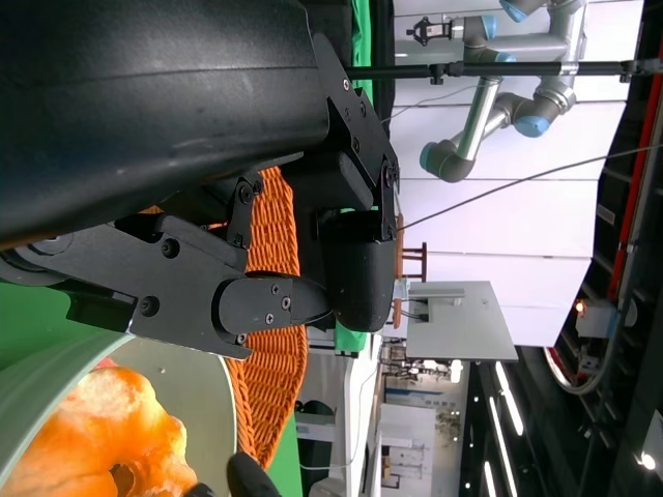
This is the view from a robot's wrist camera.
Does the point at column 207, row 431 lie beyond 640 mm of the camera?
no
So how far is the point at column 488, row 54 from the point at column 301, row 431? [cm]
Around 129.4 cm, point to point.
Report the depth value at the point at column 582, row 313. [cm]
405.6 cm or so.
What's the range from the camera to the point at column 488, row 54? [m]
The camera is 1.258 m from the point at column 488, row 54.
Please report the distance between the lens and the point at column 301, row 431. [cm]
122.3 cm.
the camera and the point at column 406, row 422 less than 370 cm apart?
no
